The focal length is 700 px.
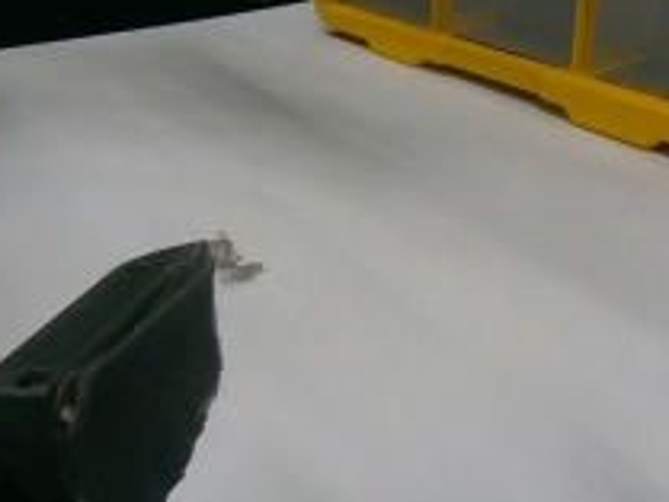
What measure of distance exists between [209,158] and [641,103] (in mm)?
226

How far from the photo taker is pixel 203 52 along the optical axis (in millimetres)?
544

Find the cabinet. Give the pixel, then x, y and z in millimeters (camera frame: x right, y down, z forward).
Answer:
(644,4), at (157, -125, 333)

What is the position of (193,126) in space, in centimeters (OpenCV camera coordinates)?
(-8.0, -7.2, 41.6)

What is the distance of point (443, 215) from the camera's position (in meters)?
0.305

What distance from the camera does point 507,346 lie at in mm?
229

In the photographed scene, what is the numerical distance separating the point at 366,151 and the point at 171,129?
0.394 ft

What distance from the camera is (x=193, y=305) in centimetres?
8.9

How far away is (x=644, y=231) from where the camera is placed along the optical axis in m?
0.282

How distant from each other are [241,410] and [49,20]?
0.780m

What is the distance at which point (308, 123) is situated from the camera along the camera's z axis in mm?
406

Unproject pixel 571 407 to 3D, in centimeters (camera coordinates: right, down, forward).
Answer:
(7.1, 4.7, 20.2)

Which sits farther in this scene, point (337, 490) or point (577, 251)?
point (577, 251)

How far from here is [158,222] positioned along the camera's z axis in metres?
0.323

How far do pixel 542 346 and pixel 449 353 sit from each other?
3.1 cm

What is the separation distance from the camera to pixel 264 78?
481 millimetres

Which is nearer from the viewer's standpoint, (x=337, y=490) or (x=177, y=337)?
(x=177, y=337)

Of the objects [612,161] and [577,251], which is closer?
[577,251]
